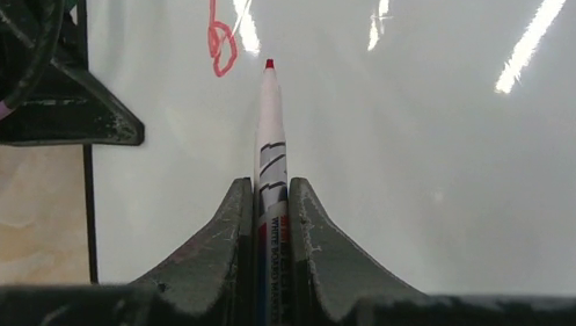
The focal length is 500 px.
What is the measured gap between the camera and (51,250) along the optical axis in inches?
14.46

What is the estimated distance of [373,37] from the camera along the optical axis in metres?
0.218

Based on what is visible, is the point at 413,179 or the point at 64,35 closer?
the point at 413,179

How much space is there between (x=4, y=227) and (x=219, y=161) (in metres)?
0.217

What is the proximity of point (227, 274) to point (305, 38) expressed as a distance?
0.548 ft

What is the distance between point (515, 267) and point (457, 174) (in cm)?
5.4

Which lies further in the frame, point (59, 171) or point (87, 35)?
point (59, 171)

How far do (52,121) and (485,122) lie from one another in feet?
0.721

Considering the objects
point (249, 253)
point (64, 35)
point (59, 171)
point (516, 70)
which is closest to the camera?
point (249, 253)

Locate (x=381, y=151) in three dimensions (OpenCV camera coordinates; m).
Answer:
(0.045, -0.006, 0.239)

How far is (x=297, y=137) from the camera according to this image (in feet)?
0.812

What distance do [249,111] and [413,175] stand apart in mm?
85

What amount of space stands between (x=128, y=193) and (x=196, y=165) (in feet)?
0.161

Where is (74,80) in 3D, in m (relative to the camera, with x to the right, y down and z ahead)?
(-0.111, -0.043, 0.258)

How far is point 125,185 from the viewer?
0.286 m

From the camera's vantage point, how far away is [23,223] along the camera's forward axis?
378mm

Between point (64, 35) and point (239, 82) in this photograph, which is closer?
point (239, 82)

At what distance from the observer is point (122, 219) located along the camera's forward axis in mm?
295

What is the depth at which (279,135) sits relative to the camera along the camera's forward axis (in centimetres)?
15.2

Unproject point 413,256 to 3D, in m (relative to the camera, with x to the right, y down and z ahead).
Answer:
(0.063, 0.047, 0.256)

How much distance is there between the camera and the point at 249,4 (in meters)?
0.227

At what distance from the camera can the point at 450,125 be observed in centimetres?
22.5

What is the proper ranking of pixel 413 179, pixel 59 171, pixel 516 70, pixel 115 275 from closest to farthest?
pixel 516 70, pixel 413 179, pixel 115 275, pixel 59 171
